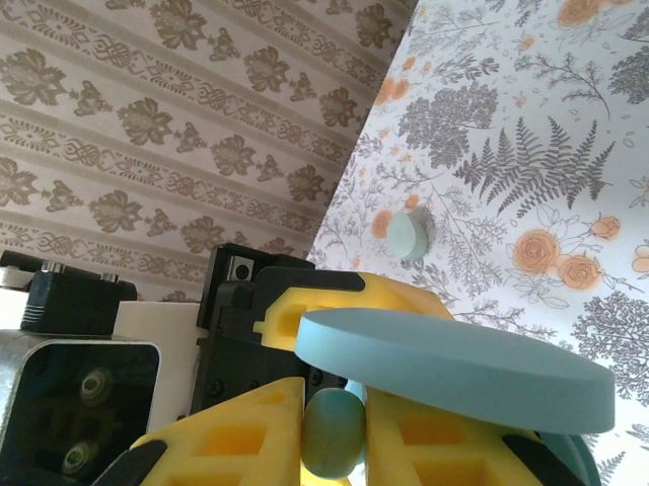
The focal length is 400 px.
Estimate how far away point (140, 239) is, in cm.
61.9
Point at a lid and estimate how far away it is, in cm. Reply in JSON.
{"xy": [483, 374], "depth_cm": 5.8}
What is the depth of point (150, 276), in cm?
64.7
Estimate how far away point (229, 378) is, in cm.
14.0
